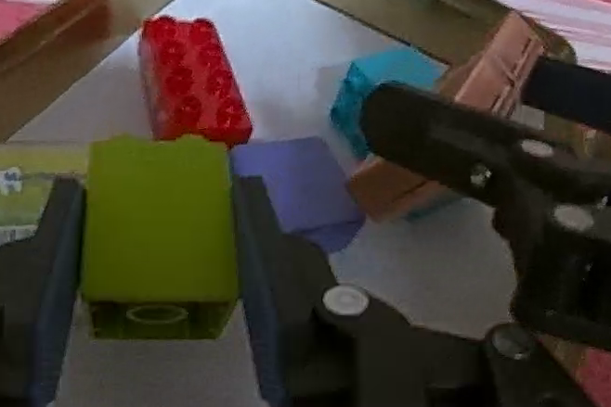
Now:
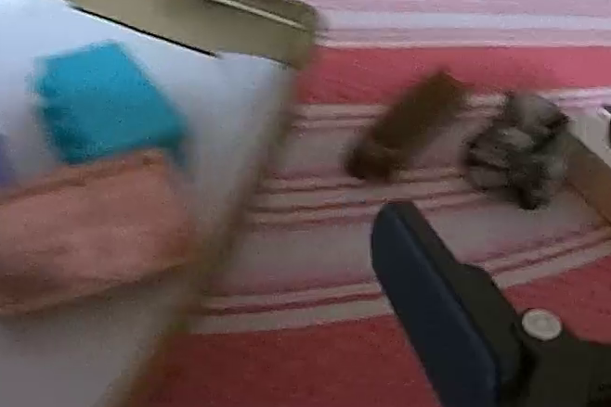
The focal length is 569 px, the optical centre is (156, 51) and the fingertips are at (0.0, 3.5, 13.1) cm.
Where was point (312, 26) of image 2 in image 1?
[572, 58]
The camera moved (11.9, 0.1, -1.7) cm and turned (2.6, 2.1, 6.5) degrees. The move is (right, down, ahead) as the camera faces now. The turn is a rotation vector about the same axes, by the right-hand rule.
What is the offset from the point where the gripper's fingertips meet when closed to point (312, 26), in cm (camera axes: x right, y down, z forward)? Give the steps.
Match in image 1: (572, 58)
Lens distortion: too large to triangulate
Depth ≈ 25.0 cm
Right of the camera = (x - centre x) · depth / focal length = (312 - 156) · 25.0 / 569 = 6.9 cm
Down from the camera = (y - centre y) · depth / focal length = (26 - 51) · 25.0 / 569 = -1.1 cm
Offset = (right, down, depth) - fingertips = (6.9, -1.1, 25.0) - (0.0, 3.5, 13.1) = (6.9, -4.6, 11.9) cm
Between the fingers? no
